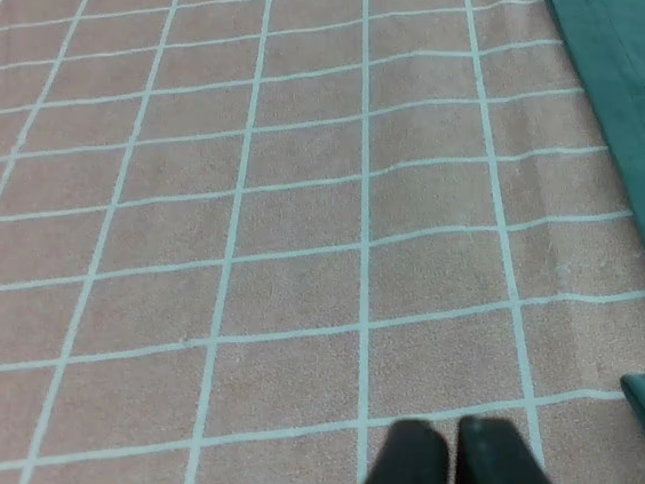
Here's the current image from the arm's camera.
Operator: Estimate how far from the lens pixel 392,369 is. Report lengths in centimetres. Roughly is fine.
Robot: 31
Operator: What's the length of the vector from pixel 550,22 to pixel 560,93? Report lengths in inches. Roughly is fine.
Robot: 2
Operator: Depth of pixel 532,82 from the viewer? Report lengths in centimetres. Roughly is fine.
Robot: 41
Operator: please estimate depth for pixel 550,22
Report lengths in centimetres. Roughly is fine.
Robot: 45
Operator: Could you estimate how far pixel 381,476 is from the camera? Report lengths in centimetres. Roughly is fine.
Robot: 10
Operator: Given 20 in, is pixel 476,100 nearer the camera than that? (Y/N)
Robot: Y
